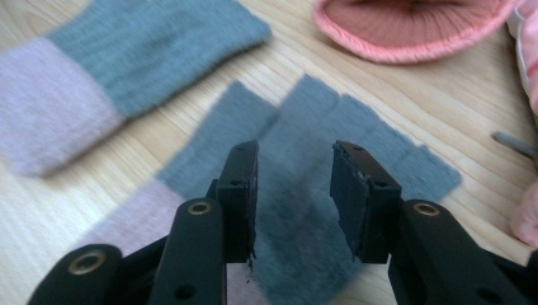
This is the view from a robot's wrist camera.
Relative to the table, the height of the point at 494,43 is 0 cm.
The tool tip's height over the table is 3 cm.
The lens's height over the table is 13 cm.
